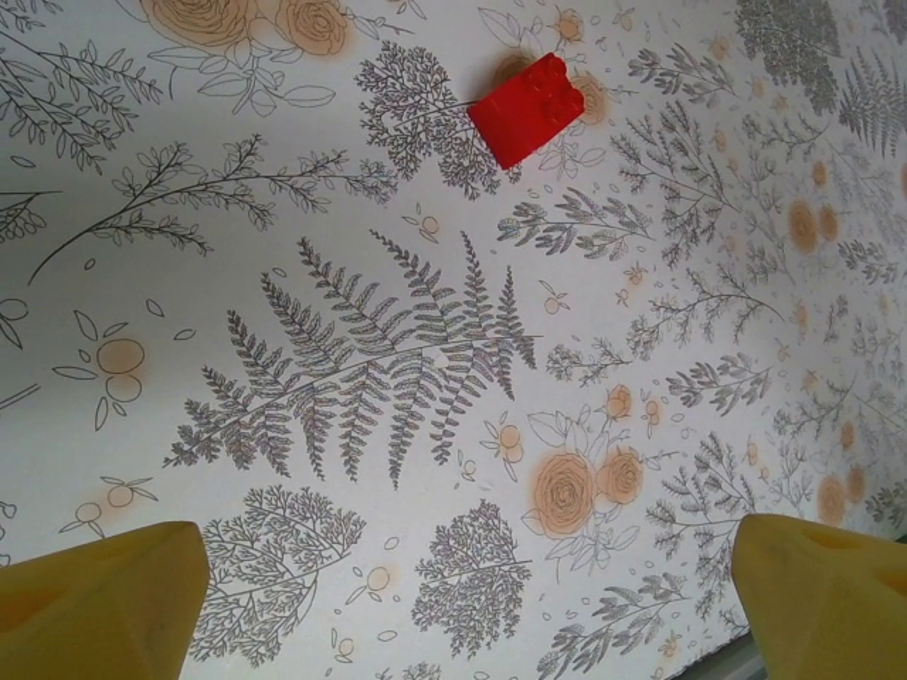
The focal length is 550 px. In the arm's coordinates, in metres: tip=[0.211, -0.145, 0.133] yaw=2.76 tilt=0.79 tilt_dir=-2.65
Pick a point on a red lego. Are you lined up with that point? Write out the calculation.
Red lego: pixel (520, 116)
Going straight down, the gripper lands at: (281, 474)
Gap right in the picture ≈ 0.096 m
Gap up in the picture ≈ 0.151 m
Picture right, in the arm's axes = (cos(yaw), sin(yaw)) = (cos(2.76), sin(2.76)) = (-0.928, 0.372)
Picture up, in the arm's axes = (-sin(yaw), cos(yaw)) = (-0.372, -0.928)
Move = gap right × picture right + gap up × picture up = 0.096 × (-0.928, 0.372) + 0.151 × (-0.372, -0.928) = (-0.145, -0.104) m
Goal = tip + move = (0.211, -0.145) + (-0.145, -0.104) = (0.066, -0.249) m
Distance to move = √((-0.145)² + (-0.104)²) = 0.178 m
Lined up (within 0.02 m)? 0.178 ≥ 0.02, so no
